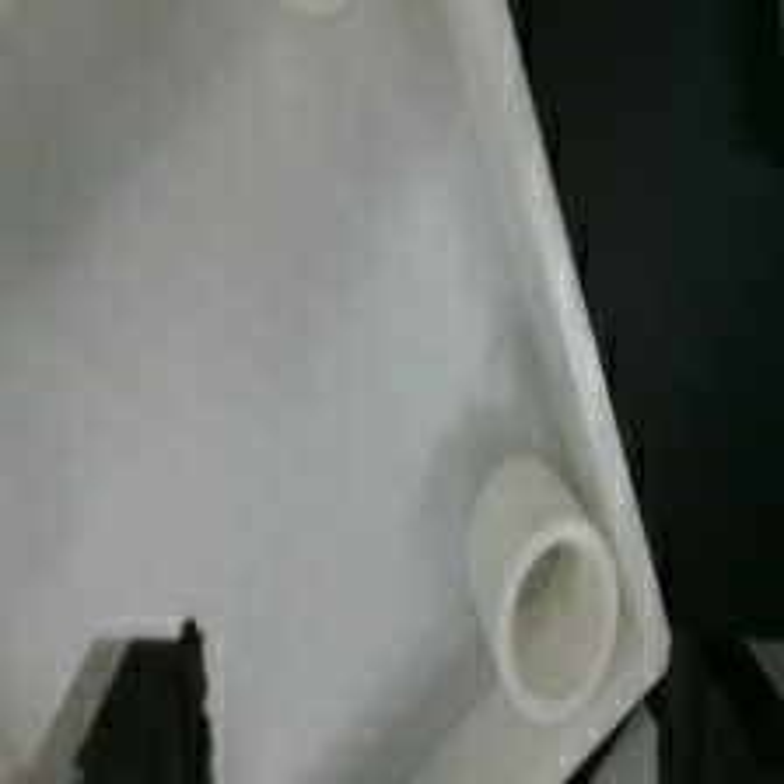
For the corner socket, the width is 3.8cm.
Seen from the camera, the corner socket lies at a depth of 16.7cm.
